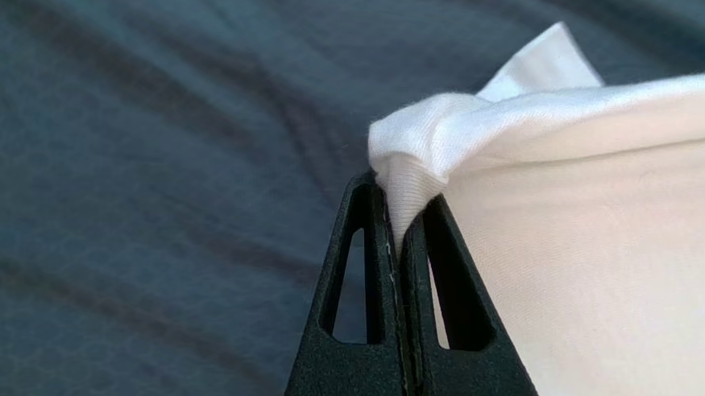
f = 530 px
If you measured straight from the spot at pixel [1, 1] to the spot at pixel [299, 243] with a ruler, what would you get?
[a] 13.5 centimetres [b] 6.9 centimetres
[a]
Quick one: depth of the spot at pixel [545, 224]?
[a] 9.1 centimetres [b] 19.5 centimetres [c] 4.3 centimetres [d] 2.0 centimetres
[b]
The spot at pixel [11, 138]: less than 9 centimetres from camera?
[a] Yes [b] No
[b]
